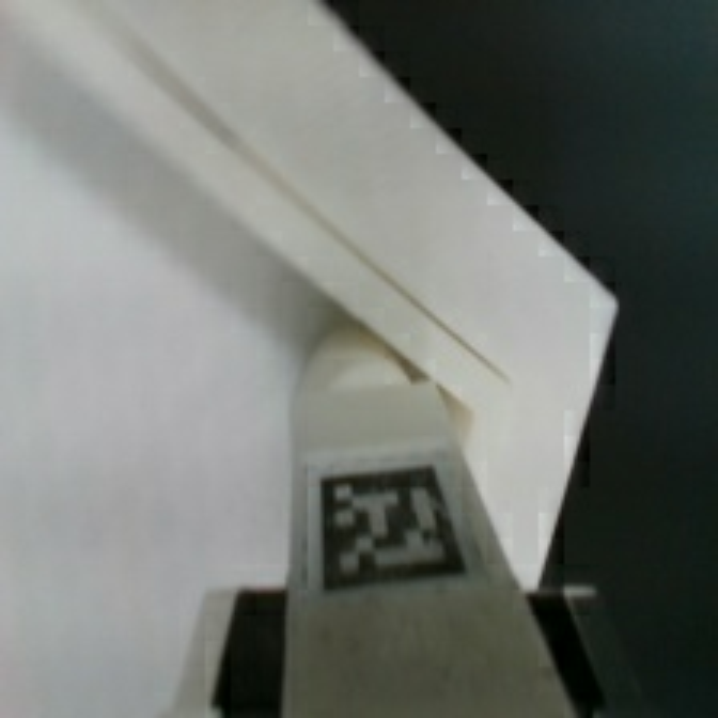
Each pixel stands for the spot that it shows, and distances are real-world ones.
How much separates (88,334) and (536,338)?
0.106 m

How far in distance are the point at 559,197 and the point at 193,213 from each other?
9.6 cm

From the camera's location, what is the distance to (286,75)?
0.098 metres

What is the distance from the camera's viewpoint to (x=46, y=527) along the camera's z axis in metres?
0.128

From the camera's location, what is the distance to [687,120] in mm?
141

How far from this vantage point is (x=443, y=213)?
0.106 metres

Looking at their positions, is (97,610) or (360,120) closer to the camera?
(360,120)

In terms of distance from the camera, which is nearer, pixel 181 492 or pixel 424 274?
pixel 424 274

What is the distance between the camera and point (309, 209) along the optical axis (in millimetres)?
102

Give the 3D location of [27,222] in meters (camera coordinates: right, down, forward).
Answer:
(-0.078, -0.017, 0.118)

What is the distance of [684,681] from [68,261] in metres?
0.197

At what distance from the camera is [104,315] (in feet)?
0.404

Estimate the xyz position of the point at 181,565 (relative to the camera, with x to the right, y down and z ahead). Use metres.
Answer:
(-0.048, 0.032, 0.134)

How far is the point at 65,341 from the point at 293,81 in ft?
0.227

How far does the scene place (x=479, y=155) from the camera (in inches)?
5.25

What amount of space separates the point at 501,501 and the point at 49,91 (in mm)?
116

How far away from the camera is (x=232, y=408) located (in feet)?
0.430

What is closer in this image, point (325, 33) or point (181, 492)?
point (325, 33)

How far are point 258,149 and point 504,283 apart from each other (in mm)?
55

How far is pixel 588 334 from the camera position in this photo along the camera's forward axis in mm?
116

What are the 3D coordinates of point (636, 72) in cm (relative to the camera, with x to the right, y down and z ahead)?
(7.3, -4.3, 13.7)
